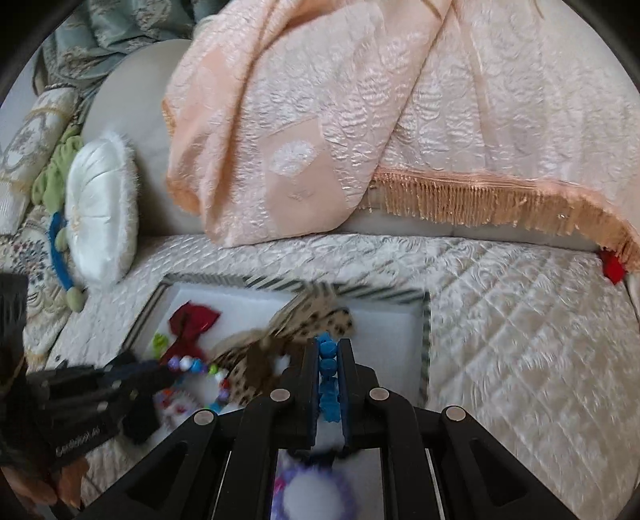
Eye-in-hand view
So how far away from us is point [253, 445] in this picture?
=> approx. 5.4 centimetres
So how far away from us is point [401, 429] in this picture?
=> approx. 5.9 centimetres
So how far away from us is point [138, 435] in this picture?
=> approx. 16.8 centimetres
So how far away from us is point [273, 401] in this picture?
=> approx. 7.3 centimetres
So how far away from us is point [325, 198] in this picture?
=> approx. 26.0 centimetres
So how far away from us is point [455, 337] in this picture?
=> approx. 18.8 centimetres
